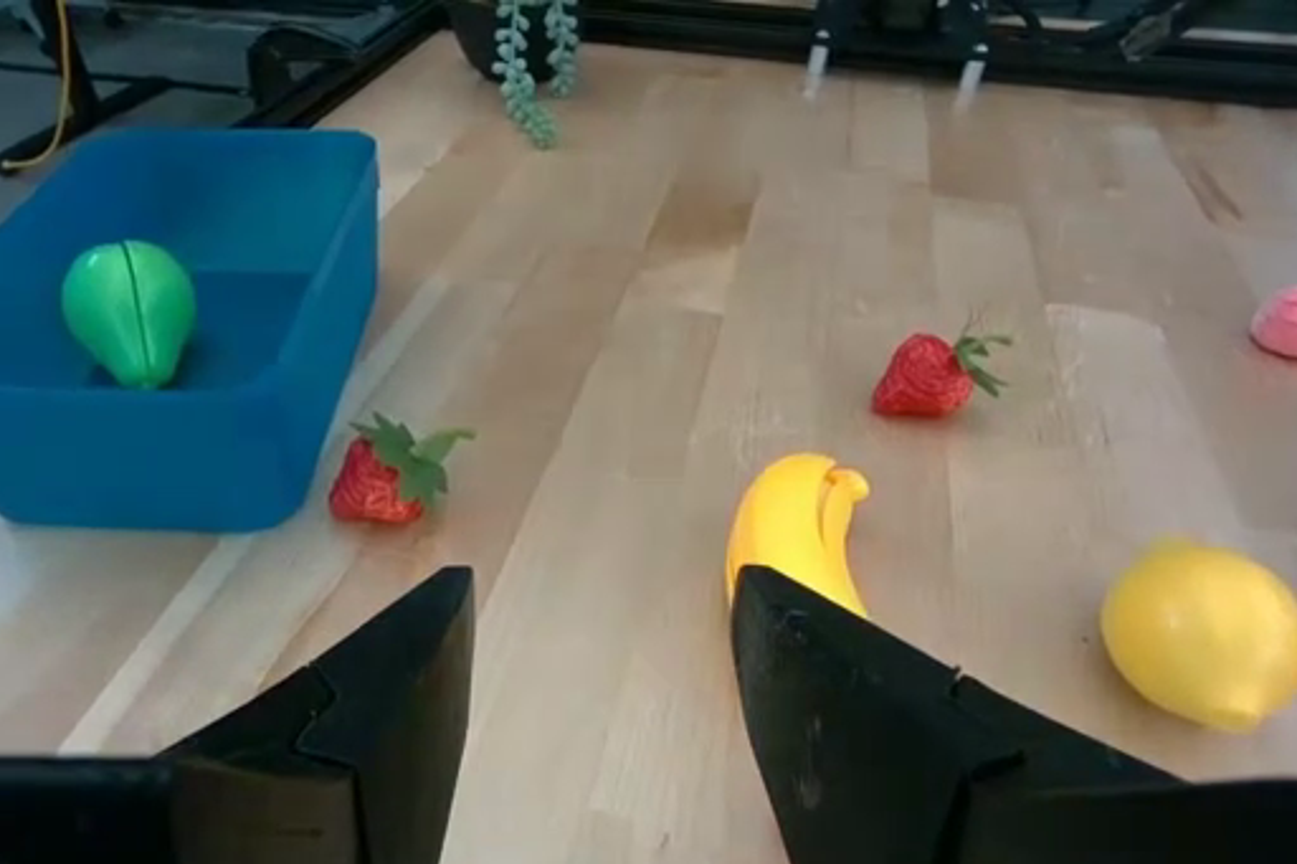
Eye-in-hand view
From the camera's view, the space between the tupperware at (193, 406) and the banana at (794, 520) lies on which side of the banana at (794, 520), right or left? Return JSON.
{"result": "left"}
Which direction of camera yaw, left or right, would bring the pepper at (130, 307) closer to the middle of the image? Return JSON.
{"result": "left"}
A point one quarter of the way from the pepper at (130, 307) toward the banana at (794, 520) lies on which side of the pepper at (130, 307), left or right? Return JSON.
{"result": "right"}
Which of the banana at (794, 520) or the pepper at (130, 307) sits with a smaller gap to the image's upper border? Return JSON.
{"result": "the pepper"}
